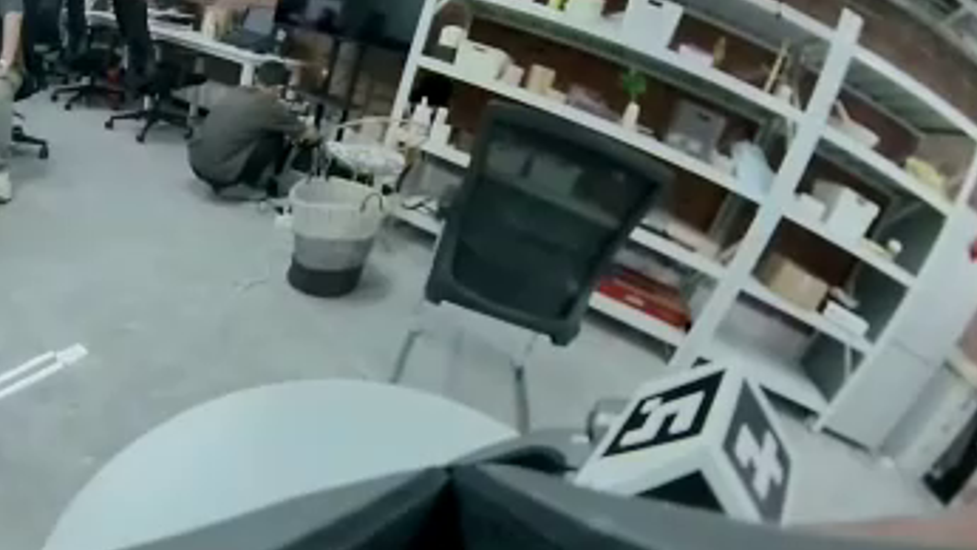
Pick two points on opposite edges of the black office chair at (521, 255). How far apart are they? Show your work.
Actual span ≈ 43.8 cm
Edges: (448, 213), (588, 294)
Span in pixels = √((588 - 448)² + (294 - 213)²) = 162 px
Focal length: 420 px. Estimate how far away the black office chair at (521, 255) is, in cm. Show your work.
Depth = focal length × actual span / span in pixels = 420 × 43.8 / 162 = 113.6 cm
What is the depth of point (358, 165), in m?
1.94
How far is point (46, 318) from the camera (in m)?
1.04
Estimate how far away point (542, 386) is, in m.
1.54
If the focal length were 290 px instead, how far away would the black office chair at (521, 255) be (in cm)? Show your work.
Depth = focal length × actual span / span in pixels = 290 × 43.8 / 162 = 78.4 cm
